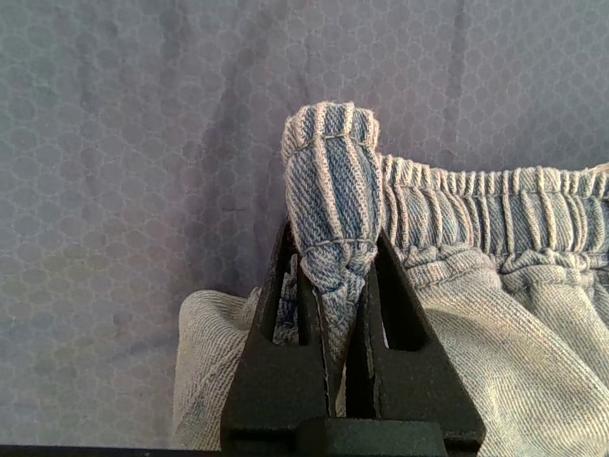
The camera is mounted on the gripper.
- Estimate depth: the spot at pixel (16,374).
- 14.5 centimeters.
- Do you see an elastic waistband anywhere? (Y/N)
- Y.
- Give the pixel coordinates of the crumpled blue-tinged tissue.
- The camera can't see the crumpled blue-tinged tissue from here.
